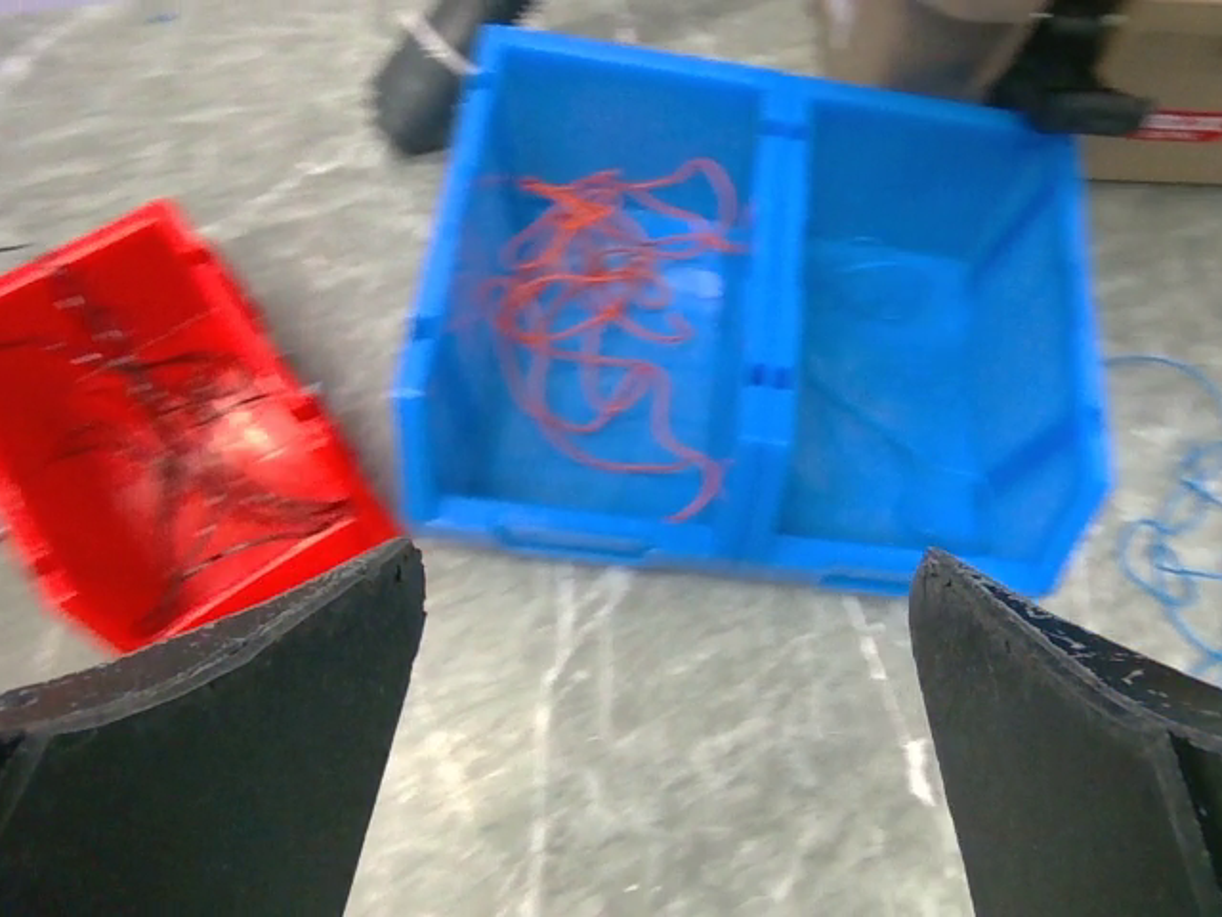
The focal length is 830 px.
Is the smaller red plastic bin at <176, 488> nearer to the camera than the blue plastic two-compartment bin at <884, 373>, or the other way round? It looks like the smaller red plastic bin is nearer.
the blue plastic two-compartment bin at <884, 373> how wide It's about 11.9 in across.
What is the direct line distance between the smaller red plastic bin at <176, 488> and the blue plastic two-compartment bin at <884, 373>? Straight line: 15.0 in.
